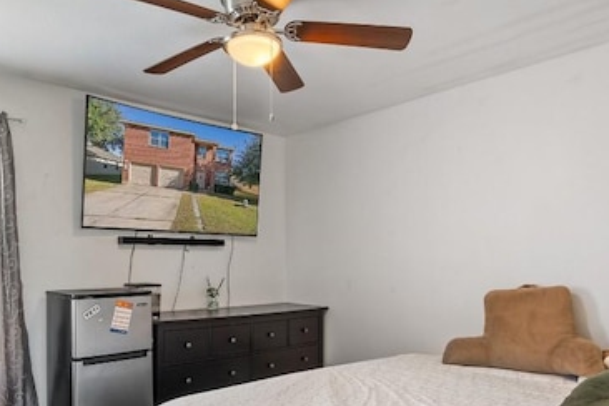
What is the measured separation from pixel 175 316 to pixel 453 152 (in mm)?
2176

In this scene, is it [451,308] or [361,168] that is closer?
[451,308]

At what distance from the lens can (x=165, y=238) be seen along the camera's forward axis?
361 centimetres

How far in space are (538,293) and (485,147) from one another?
98 cm

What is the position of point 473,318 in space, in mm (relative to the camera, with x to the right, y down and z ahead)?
(1072, 755, 3219)

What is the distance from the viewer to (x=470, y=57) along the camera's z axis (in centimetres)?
302

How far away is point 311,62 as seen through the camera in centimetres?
300

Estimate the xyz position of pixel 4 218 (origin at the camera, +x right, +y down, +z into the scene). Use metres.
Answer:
(-1.78, 0.09, 2.75)

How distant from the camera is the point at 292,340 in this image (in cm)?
377

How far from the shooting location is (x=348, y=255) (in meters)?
3.99

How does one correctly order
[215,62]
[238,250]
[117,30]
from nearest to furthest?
[117,30], [215,62], [238,250]

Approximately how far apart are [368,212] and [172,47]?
1925 mm

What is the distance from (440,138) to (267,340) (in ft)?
6.14

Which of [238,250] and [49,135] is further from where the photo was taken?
[238,250]

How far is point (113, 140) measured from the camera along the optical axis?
3262 mm

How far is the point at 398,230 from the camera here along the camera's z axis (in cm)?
369

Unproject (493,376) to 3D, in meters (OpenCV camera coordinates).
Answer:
(0.98, 0.92, 2.60)

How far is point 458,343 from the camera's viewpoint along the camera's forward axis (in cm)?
296

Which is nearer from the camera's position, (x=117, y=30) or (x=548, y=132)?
(x=117, y=30)

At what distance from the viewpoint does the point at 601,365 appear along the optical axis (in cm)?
252

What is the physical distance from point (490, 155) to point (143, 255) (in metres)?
2.44

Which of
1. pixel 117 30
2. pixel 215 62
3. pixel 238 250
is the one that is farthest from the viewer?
pixel 238 250

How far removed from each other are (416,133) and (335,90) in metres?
0.67
